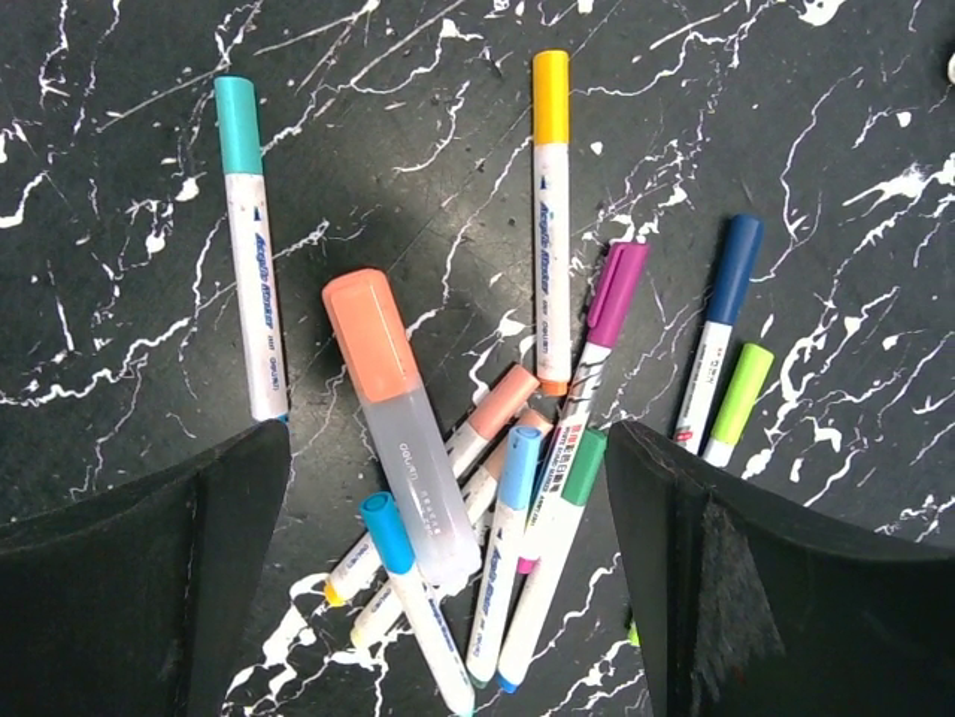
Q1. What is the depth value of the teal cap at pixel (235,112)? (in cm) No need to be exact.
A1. 19 centimetres.

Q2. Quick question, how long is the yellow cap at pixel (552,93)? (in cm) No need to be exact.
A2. 3 centimetres.

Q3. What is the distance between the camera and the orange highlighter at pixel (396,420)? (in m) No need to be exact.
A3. 0.21 metres.

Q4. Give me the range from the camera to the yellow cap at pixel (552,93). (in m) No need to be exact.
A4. 0.20 metres.

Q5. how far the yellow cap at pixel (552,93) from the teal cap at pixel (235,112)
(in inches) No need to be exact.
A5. 4 inches.

